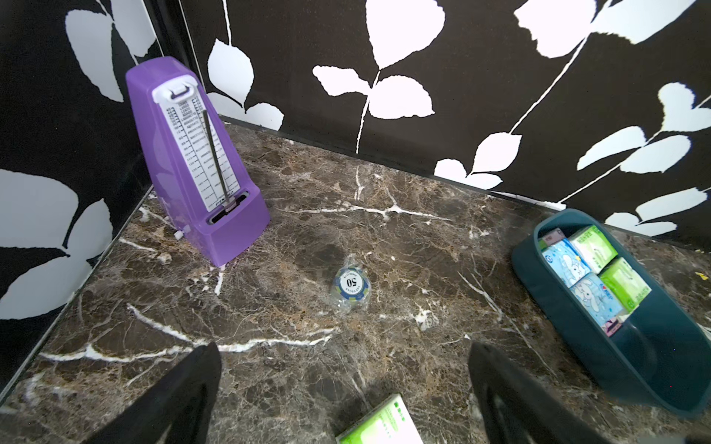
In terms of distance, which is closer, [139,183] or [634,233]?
[139,183]

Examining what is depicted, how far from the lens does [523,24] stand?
300 millimetres

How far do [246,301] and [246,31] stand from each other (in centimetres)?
34.6

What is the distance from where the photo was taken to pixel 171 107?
18.8 centimetres

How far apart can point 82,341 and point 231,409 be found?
163 mm

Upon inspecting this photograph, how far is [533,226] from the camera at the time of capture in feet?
1.52

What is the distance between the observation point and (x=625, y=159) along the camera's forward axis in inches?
16.48

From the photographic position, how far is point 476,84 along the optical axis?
0.36 meters

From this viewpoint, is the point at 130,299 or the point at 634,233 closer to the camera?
the point at 130,299

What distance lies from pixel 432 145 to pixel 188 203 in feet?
1.28

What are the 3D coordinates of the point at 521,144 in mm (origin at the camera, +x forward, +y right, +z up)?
(426, 295, 115)

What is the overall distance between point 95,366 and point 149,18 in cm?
39.1

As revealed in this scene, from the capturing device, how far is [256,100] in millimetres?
434

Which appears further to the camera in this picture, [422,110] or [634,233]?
[634,233]

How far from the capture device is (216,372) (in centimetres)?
9.2

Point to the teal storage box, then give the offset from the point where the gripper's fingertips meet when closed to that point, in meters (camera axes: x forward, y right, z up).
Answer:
(634, 346), offset (0.282, 0.433, -0.136)

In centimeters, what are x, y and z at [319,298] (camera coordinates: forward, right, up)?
(31.8, -3.9, -9.9)

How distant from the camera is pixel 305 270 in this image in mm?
333

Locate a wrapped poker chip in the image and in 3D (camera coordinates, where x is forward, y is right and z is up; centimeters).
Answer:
(350, 284), at (28.4, 0.1, -7.3)

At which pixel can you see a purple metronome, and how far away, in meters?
(193,154), 0.221 meters
